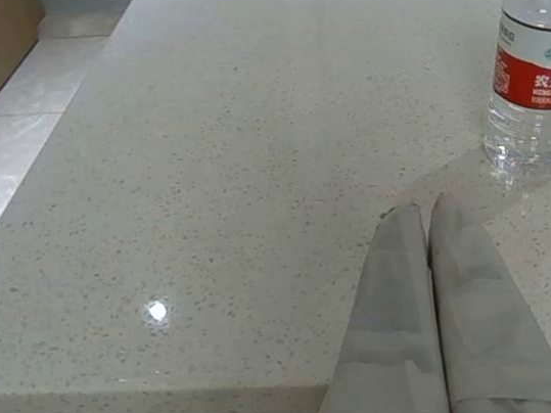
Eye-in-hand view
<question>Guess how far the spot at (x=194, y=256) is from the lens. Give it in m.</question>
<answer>0.447 m.</answer>
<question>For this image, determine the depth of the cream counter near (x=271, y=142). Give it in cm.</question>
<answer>54.6 cm.</answer>
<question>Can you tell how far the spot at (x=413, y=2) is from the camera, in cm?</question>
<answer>74.2 cm.</answer>
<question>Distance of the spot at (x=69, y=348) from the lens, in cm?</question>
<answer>40.0 cm.</answer>
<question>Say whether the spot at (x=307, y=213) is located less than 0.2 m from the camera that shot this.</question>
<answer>Nope.</answer>
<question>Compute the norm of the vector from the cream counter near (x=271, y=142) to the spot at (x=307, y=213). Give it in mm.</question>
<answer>98 mm.</answer>
